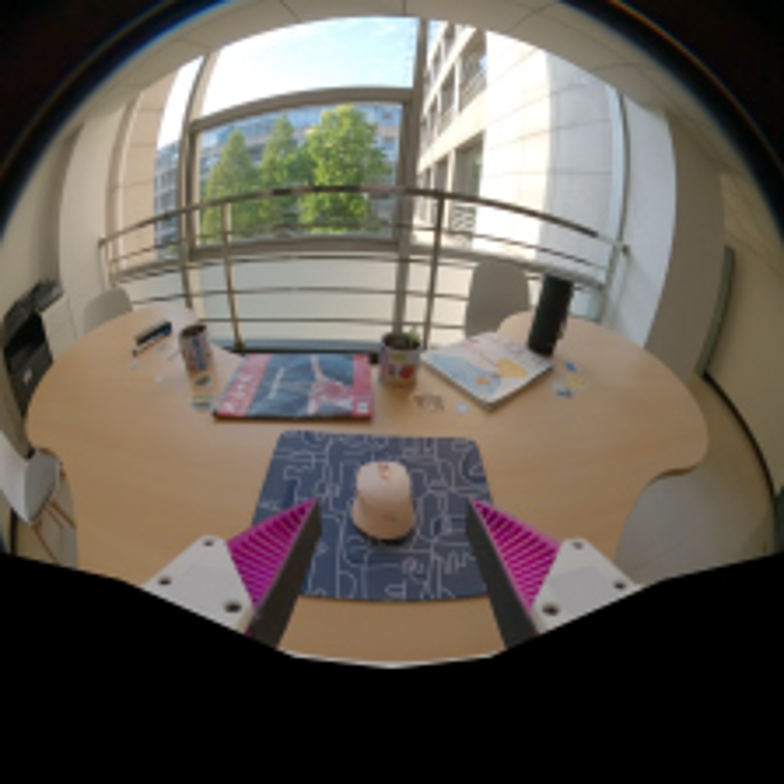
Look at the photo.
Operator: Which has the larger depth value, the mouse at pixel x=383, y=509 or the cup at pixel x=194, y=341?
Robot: cup
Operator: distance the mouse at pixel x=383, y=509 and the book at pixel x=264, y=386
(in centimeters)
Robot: 34.6
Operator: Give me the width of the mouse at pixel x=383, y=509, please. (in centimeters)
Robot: 5.8
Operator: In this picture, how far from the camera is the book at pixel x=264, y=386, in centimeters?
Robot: 53.7
